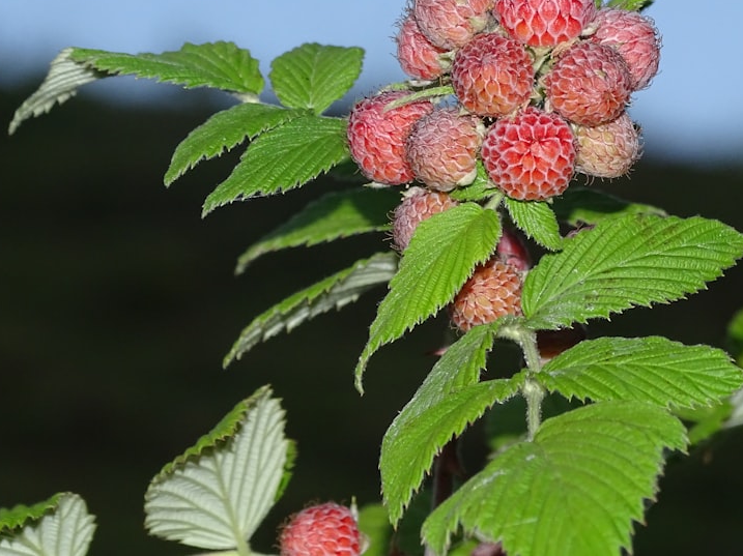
the camera and the raspberry cluster more than 38 centimeters apart?
No.
From where this photo was taken, how far away is the berry fruit near <530, 154>?
26.5 centimeters.
Need depth of the green leaflet near <628, 267> from the camera.
27.6 centimeters.
